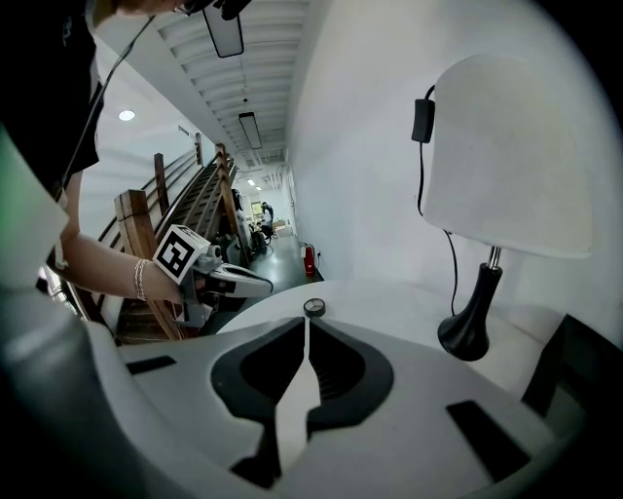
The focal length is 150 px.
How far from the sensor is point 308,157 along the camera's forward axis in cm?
140.1

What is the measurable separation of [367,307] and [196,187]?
222.0 cm

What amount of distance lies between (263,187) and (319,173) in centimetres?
317.5

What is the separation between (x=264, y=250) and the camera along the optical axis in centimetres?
358.8

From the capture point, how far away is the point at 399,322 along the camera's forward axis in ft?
0.78

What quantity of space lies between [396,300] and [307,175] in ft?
5.36

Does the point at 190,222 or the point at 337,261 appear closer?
the point at 337,261

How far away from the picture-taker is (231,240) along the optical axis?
225.9 cm

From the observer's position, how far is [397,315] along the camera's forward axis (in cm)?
25.5

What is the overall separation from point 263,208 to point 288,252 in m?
1.42

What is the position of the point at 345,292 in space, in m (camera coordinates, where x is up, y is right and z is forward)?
(-0.120, 0.092, 0.364)

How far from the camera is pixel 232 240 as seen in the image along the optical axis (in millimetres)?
2276

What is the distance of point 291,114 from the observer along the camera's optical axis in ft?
5.48

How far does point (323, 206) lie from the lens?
1.24 m

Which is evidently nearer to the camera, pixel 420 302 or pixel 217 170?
pixel 420 302

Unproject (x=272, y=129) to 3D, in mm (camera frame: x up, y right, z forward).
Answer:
(2348, -753, 2410)

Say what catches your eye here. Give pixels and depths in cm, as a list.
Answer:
- dark disc (313, 307): 30.8 cm

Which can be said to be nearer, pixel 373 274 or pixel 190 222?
pixel 373 274
